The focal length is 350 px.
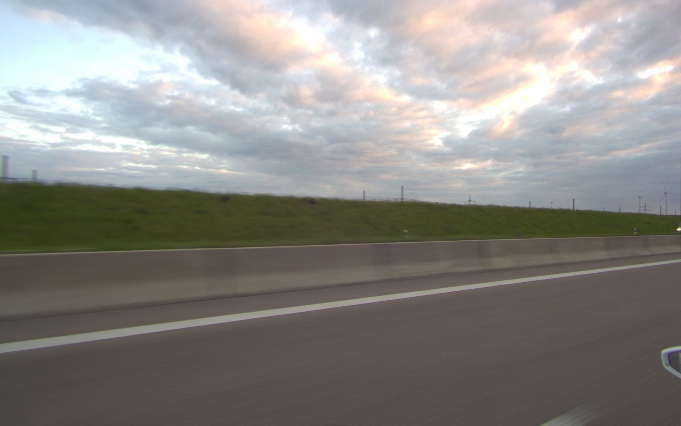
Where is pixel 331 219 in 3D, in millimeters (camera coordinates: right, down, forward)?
(-1116, 349, 33394)

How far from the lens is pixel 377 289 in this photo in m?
6.83

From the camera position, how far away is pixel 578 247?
12232 millimetres

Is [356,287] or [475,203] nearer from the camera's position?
[356,287]

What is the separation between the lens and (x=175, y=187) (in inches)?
1189

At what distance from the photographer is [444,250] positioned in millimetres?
8869

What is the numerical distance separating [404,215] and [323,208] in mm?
9882

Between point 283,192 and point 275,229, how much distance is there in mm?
7316

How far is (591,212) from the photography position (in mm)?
64589

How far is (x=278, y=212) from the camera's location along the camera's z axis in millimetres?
31598

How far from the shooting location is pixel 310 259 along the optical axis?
6923 millimetres

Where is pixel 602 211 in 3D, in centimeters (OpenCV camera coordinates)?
(5041, -78, 6787)

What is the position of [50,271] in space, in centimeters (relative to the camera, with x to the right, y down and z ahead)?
(-411, 75, 490)

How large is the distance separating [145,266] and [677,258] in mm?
17911

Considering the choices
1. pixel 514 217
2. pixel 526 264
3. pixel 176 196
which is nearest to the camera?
pixel 526 264

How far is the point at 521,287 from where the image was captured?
7369 millimetres

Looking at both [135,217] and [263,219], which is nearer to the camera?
[135,217]

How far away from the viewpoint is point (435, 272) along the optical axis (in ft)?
27.6

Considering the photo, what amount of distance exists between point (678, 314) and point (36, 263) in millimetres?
9668

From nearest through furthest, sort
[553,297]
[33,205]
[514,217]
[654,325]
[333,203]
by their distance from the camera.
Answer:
[654,325]
[553,297]
[33,205]
[333,203]
[514,217]

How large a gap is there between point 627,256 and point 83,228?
29.5m

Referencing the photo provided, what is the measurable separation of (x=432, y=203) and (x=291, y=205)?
19494 mm
